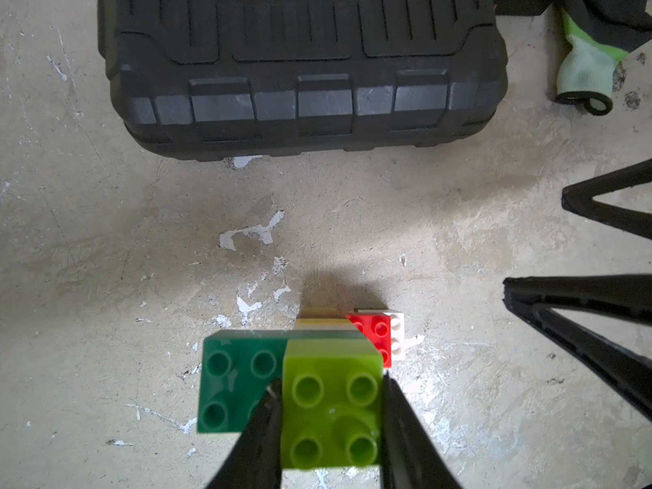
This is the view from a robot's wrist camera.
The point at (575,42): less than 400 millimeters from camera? yes
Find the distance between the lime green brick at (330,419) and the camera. 83 millimeters
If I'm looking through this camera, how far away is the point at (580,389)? 249 millimeters
